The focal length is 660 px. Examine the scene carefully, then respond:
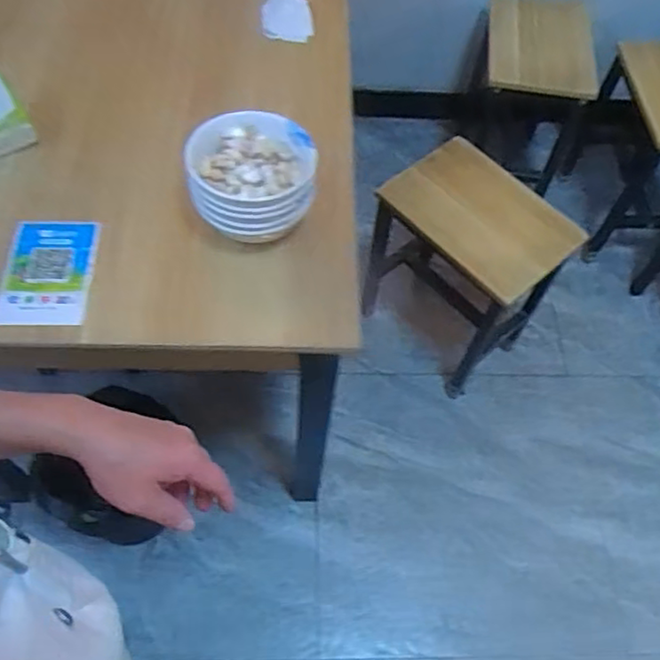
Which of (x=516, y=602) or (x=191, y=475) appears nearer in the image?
(x=191, y=475)

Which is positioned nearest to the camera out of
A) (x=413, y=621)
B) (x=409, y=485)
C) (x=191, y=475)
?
(x=191, y=475)

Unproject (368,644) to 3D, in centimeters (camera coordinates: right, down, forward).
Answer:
(7.3, 59.9, 125.4)

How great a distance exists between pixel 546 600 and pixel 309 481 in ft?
1.715

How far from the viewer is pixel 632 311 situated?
161.9cm

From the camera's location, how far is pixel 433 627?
1.268 meters

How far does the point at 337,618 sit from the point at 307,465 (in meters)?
0.310

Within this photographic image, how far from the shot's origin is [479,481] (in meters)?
1.410

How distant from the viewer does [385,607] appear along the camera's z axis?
1.281 meters

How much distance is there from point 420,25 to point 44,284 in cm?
140.6

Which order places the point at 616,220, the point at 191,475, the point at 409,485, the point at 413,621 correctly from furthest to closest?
the point at 616,220, the point at 409,485, the point at 413,621, the point at 191,475

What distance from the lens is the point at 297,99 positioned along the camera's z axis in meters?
1.057

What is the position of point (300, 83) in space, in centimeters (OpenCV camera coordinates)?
(-4.7, -39.6, 105.7)

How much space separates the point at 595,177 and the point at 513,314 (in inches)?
21.81

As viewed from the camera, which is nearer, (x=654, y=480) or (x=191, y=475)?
(x=191, y=475)

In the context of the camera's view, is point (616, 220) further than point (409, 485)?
Yes

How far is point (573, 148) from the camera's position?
5.752ft

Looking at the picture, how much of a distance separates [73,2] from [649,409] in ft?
5.220

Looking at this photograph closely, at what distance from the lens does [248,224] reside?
749mm

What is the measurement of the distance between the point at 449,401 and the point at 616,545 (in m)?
0.452

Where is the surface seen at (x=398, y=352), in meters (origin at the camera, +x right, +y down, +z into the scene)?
(0.159, 0.052, 1.524)

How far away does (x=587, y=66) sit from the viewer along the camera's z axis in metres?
1.414

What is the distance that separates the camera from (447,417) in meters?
1.473
